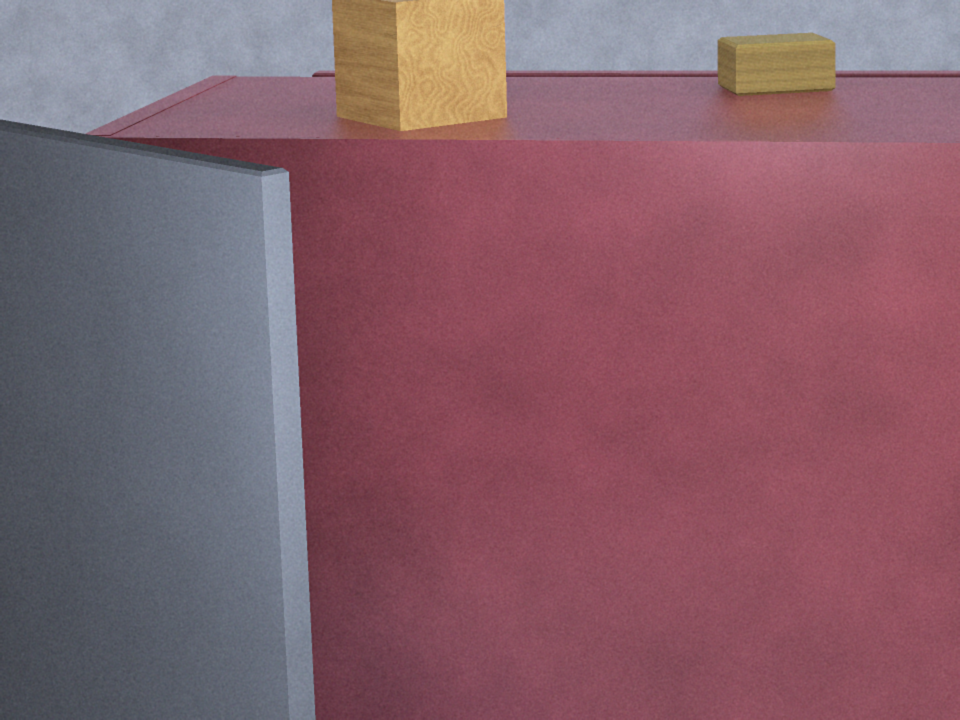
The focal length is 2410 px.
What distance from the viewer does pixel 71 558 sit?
0.64m

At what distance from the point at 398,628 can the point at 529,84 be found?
0.27 m

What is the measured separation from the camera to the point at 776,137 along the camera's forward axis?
964 millimetres

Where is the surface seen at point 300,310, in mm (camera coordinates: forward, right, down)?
(1013, -76, -21)

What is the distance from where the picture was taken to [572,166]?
0.97m

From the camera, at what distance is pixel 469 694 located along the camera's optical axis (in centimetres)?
104.2

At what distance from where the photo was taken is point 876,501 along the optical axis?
983mm

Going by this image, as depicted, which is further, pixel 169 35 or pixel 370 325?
pixel 169 35

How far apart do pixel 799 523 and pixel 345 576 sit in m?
0.20

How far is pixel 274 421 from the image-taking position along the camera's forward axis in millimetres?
564

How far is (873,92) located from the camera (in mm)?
1073

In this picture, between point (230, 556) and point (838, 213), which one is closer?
point (230, 556)

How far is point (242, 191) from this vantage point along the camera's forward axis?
55.5 centimetres

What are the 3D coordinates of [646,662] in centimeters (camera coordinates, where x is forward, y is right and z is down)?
(102.1, 7.1, 12.8)

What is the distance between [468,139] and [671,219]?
0.292ft

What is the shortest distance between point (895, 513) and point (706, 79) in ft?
0.82

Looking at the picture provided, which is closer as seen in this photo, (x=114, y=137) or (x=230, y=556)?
(x=230, y=556)
